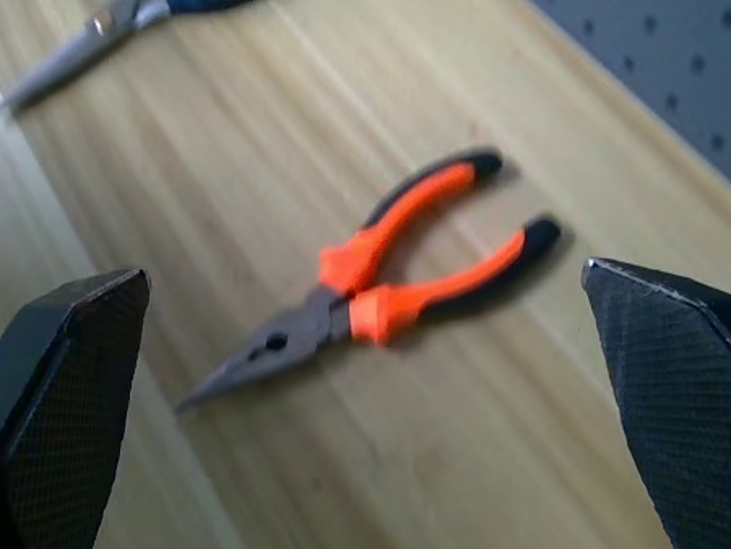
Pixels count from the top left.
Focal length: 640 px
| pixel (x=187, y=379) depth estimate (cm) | 25 |
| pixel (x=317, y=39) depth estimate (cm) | 31 |
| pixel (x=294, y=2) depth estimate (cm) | 31 |
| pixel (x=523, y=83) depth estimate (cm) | 29 |
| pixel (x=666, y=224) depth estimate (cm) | 27 |
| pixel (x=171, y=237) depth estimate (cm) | 27 |
